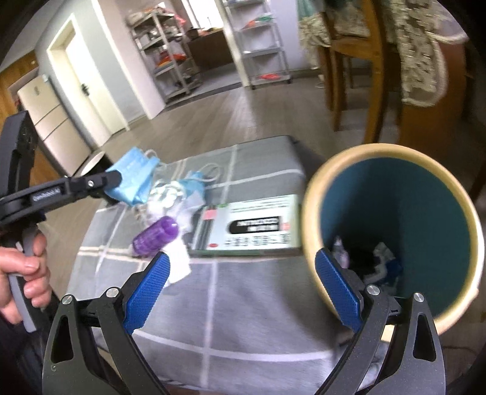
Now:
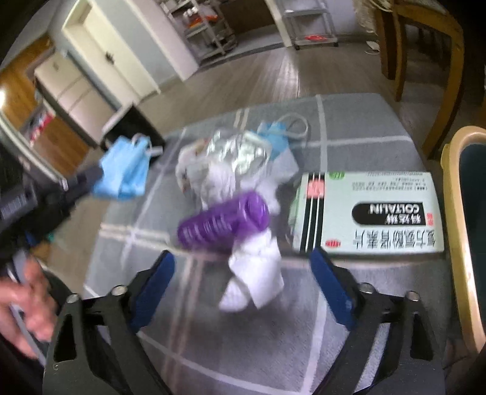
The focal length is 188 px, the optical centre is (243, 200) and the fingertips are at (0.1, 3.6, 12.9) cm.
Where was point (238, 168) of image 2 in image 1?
[165, 204]
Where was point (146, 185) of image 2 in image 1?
[115, 217]
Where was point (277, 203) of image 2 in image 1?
[190, 225]
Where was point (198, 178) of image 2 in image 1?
[144, 211]
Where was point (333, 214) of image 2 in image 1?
[216, 228]
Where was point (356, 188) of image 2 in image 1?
[233, 211]
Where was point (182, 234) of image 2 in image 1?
[134, 245]
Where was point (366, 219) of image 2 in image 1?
[235, 230]
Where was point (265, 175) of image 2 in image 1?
[182, 208]
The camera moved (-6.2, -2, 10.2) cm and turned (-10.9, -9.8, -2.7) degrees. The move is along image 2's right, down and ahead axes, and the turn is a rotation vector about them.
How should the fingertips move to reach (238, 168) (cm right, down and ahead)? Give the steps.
Same point in image 1: (165, 204)
Lens distortion: too large to triangulate
Estimated depth ~ 16.3 cm
Right of the camera = (x - centre x) * depth / focal length = (238 - 243) * 16.3 / 188 = -0.4 cm
Down from the camera = (y - centre y) * depth / focal length = (168 - 200) * 16.3 / 188 = -2.8 cm
From the fingertips = (right, down, depth) - fingertips = (-0.4, -2.8, 16.3) - (0.1, 3.6, 12.9) = (-0.5, -6.4, 3.4) cm
Is that point where the fingertips would close? no
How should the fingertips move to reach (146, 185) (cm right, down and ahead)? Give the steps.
Same point in image 1: (115, 217)
Lens distortion: too large to triangulate
Estimated depth ~ 29.1 cm
Right of the camera ~ -16.7 cm
Down from the camera ~ -2.7 cm
From the fingertips = (right, down, depth) - fingertips = (-16.7, -2.7, 29.1) - (0.1, 3.6, 12.9) = (-16.8, -6.3, 16.2) cm
Is that point where the fingertips would close? no
